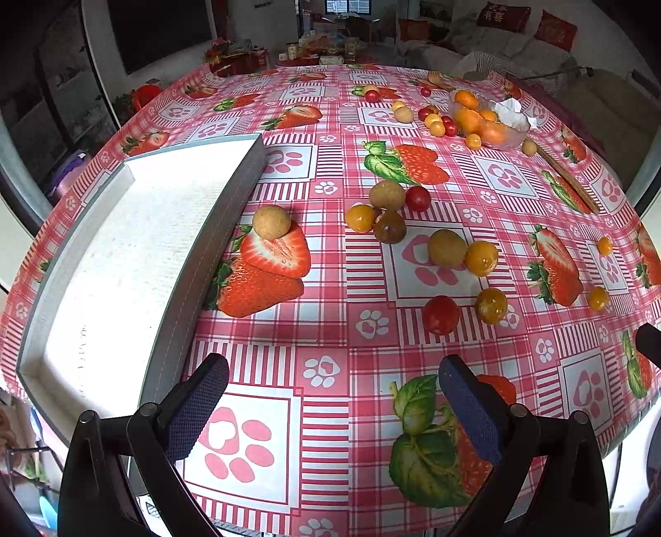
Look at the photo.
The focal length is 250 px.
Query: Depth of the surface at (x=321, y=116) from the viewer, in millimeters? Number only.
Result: 294
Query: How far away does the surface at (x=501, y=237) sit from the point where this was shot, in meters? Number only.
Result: 0.181
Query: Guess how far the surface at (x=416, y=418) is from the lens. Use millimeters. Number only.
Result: 119
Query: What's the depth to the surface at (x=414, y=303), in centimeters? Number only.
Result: 15.4
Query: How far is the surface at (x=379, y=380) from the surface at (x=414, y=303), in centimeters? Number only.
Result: 5.3
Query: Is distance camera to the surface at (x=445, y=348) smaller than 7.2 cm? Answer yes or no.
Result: No.
